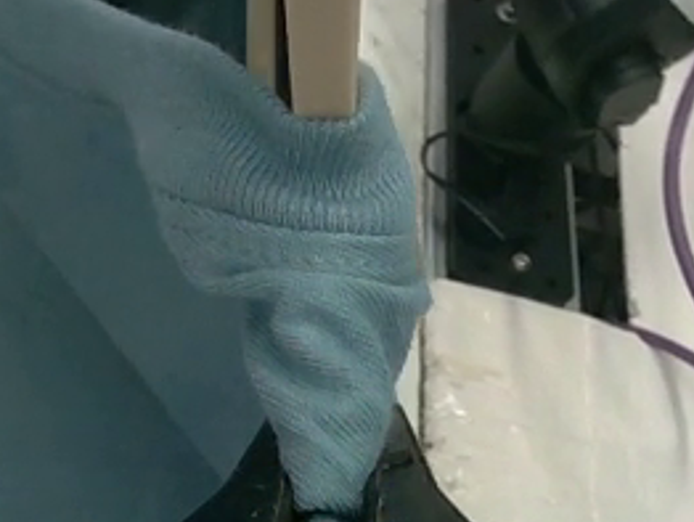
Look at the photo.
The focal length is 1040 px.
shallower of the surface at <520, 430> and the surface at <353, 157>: The surface at <353, 157>.
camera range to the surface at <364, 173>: 12.0 cm.
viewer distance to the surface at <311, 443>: 11.3 cm.
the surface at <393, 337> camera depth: 12.5 cm.
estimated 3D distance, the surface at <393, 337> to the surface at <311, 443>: 1.8 cm.
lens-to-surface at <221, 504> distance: 10.5 cm.
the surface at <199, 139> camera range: 12.1 cm.
